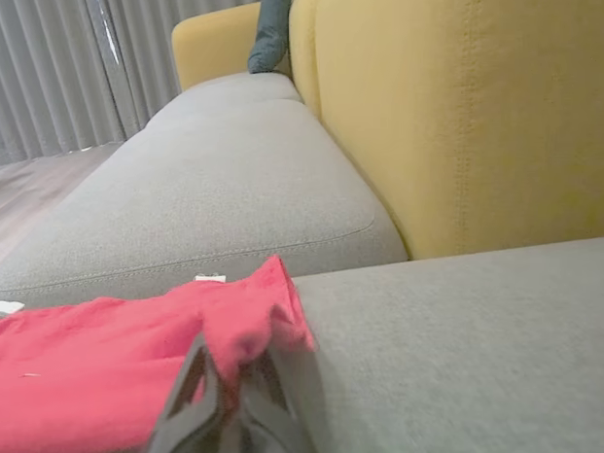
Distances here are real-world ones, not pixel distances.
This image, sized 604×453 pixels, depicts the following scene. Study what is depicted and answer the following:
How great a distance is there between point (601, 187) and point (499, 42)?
0.168 metres

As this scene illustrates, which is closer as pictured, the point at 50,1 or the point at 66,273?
the point at 66,273

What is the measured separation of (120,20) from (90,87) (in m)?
0.497

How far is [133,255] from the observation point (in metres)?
0.568

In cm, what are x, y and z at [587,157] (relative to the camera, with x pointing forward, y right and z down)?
(48.8, 25.6, -5.9)

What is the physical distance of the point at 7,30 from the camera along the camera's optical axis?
3.338 metres

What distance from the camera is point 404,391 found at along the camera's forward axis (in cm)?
23.8

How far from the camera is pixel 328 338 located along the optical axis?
0.289 meters

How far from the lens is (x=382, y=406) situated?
0.229 m

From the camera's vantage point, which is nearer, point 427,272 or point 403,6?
point 427,272

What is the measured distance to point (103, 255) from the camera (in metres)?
0.573

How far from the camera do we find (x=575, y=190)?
49.8 centimetres

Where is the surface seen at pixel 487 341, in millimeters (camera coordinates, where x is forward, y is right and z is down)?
(275, 102, 64)

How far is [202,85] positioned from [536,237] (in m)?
2.289

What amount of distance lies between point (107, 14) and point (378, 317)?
3694 mm

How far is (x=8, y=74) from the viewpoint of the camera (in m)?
3.427

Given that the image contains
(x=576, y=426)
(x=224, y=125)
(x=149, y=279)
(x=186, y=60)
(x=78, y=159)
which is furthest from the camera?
(x=78, y=159)

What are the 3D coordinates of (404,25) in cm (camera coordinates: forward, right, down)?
(57.9, 10.7, -21.4)

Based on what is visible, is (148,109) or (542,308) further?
(148,109)

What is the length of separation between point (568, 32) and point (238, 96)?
1.401 metres

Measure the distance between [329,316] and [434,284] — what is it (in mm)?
82

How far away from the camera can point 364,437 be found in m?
0.211

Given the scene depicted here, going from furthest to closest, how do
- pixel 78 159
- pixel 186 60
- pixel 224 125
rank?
pixel 78 159
pixel 186 60
pixel 224 125
